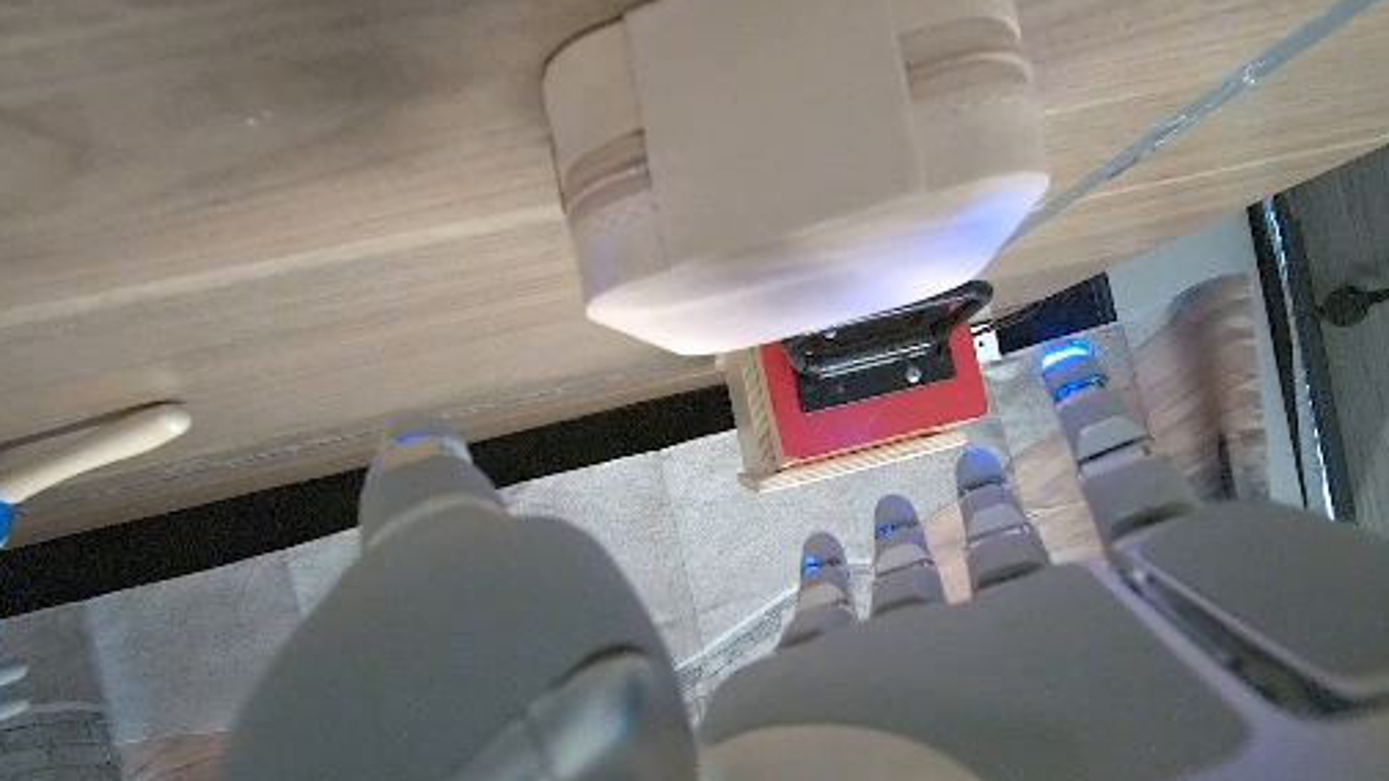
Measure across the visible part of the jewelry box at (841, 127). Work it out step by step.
True size ≈ 8.9 cm
Endpoints: (561, 194), (1032, 82)
Size in the image = √((1032 − 561)² + (194 − 82)²) = 484 px
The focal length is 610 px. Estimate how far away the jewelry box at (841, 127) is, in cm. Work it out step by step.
Depth = focal length × true size ÷ size in the image = 610 × 8.9 ÷ 484 = 11.2 cm
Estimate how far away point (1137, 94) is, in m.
0.206
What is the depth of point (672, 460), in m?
0.748
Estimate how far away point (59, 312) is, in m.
0.181
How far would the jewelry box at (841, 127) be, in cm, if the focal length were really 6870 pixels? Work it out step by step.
Depth = focal length × true size ÷ size in the image = 6870 × 8.9 ÷ 484 = 126.3 cm
